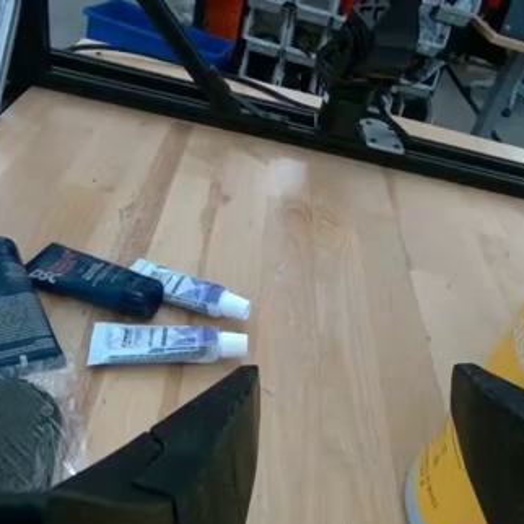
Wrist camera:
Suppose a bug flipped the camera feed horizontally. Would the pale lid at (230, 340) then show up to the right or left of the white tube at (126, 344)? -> Left.
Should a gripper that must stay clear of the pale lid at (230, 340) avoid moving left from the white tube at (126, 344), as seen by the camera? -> No.
